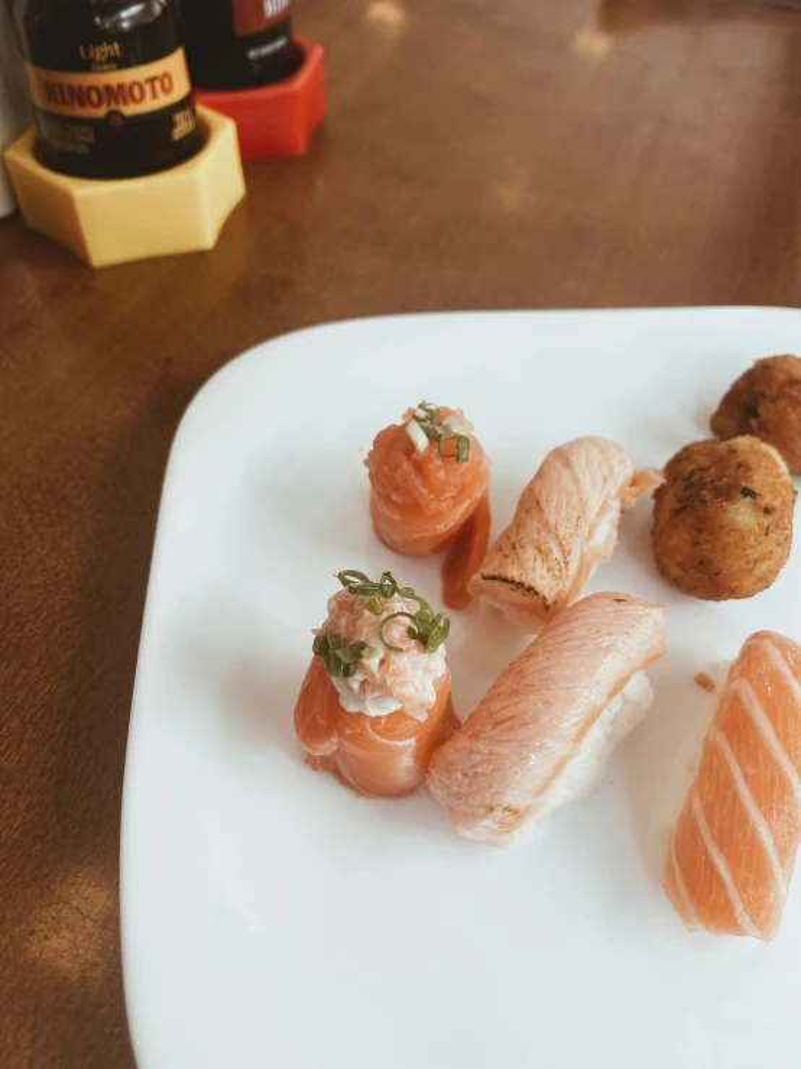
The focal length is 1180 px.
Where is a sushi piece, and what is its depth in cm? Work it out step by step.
Pixel: (551, 718)
Opposite edges: (456, 828), (652, 605)
Span in the image = √((652 − 456)² + (828 − 605)²) = 297 px
True span ≈ 5.9 cm
Depth = focal length × true span ÷ span in the image = 1180 × 5.9 ÷ 297 = 23.4 cm
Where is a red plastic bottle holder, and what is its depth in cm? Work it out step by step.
Pixel: (276, 109)
Opposite edges: (239, 130), (324, 81)
Span in the image = √((324 − 239)² + (130 − 81)²) = 98 px
True span ≈ 3.3 cm
Depth = focal length × true span ÷ span in the image = 1180 × 3.3 ÷ 98 = 39.7 cm
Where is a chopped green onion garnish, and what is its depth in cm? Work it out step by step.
Pixel: (375, 599)
Opposite edges: (317, 640), (444, 614)
Span in the image = √((444 − 317)² + (640 − 614)²) = 130 px
True span ≈ 2.5 cm
Depth = focal length × true span ÷ span in the image = 1180 × 2.5 ÷ 130 = 22.7 cm
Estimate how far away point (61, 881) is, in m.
0.23
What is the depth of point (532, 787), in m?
0.23
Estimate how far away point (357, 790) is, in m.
0.24
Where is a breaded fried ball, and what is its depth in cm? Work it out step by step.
Pixel: (723, 518)
Opposite edges: (704, 598), (743, 436)
Span in the image = √((743 − 704)² + (598 − 436)²) = 167 px
True span ≈ 3.7 cm
Depth = focal length × true span ÷ span in the image = 1180 × 3.7 ÷ 167 = 26.1 cm
